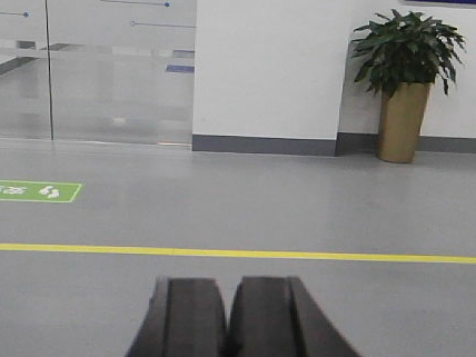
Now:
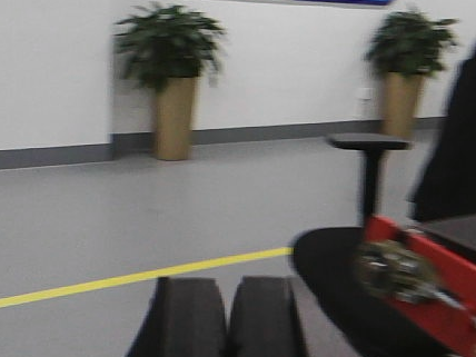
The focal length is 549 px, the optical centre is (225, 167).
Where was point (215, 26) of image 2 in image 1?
[454, 33]
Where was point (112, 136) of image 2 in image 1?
[340, 134]
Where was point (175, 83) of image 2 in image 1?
[406, 88]
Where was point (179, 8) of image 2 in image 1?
[418, 15]
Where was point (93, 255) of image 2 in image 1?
[309, 229]
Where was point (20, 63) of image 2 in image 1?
[268, 64]
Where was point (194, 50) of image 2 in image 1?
[429, 57]
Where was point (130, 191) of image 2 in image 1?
[349, 184]
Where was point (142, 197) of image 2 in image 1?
[360, 190]
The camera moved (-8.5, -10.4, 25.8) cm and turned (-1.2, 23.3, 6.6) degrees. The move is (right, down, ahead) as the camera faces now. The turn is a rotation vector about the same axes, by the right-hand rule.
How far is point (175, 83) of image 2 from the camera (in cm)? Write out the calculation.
Same point in image 1: (406, 88)
Lens distortion: small
Without the rotation = (406, 88) rotated by (1.2, -23.3, -6.6) degrees = (167, 73)
Parallax in y = 73 - 83 = -10 px
Pixels from centre = 73 - 167 = -94 px
Depth = (focal length × move down - pixels from centre × move ahead) / parallax = (549 × (-10.4) - (-94) × 25.8) / (-10) = (-5709.6 - (-2425.2)) / (-10) = -3284.4 / (-10) = 328.4 cm
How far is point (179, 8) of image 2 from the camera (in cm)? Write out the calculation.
Same point in image 1: (418, 15)
Lens distortion: small
Without the rotation = (418, 15) rotated by (1.2, -23.3, -6.6) degrees = (170, 2)
Parallax in x = 170 - 179 = -9 px, too small to triangulate
Depth by eye ≈ 321.6 cm
